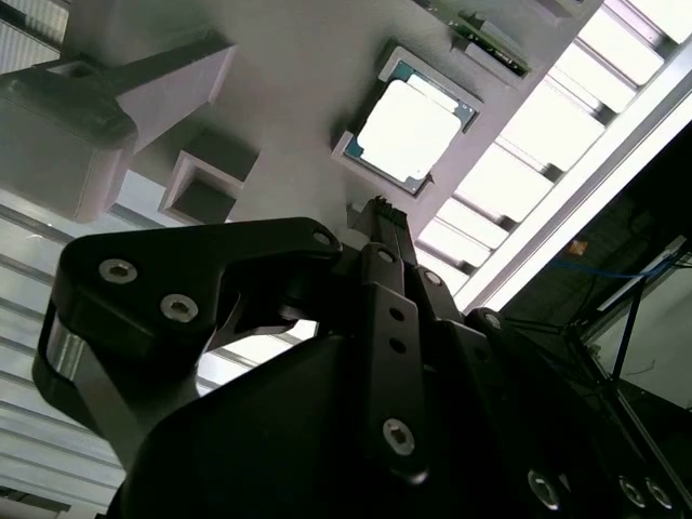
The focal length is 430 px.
<question>Is pixel (457, 180) at a shallower depth than pixel (387, 280)? (yes/no)</question>
<answer>No.</answer>
<question>Quick check: how far is pixel (623, 256) from pixel (125, 347)? Use centimeters.</question>
<answer>139.2</answer>
<question>Estimate depth: pixel (244, 428). Use centimeters.</question>
<answer>6.2</answer>
<question>Could you estimate how far pixel (125, 347) is from the camera? Use centimeters.</question>
<answer>7.2</answer>
<question>Determine whether pixel (144, 430) is positioned farther from the camera than pixel (623, 256). (yes/no)</question>
<answer>No.</answer>
<question>camera to pixel (542, 279) distance pls
Use centimeters.</question>
<answer>124.0</answer>
<question>Please determine how far apart pixel (244, 428) and pixel (457, 180) are. Use centimeters.</question>
<answer>21.4</answer>
<question>Please compute the straight-line distance between pixel (144, 430) and pixel (542, 279). Use centimeters.</question>
<answer>132.2</answer>
